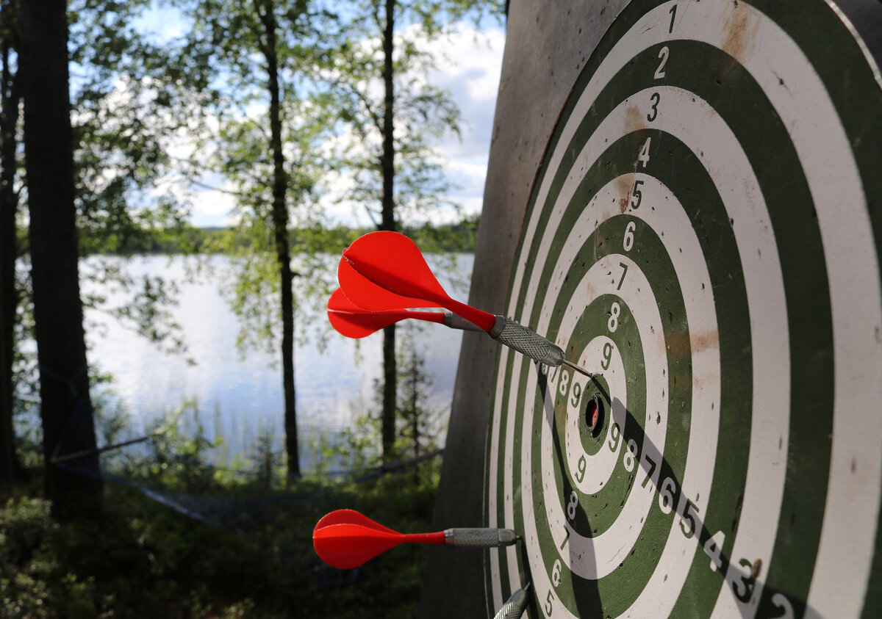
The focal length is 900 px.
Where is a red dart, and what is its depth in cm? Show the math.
Location: (423, 286)
Edges: (344, 251), (589, 374)
Apparent size = √((589 - 344)² + (374 - 251)²) = 274 px
Actual size ≈ 10.7 cm
Depth = focal length × actual size / apparent size = 900 × 10.7 / 274 = 35.1 cm
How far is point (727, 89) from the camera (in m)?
0.286
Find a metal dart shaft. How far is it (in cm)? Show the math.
Location: (529, 343)
Edges: (494, 324), (590, 376)
Apparent size = √((590 - 494)² + (376 - 324)²) = 109 px
Actual size ≈ 4.2 cm
Depth = focal length × actual size / apparent size = 900 × 4.2 / 109 = 34.7 cm
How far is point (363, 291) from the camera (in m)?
0.373
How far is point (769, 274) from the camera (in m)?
0.264
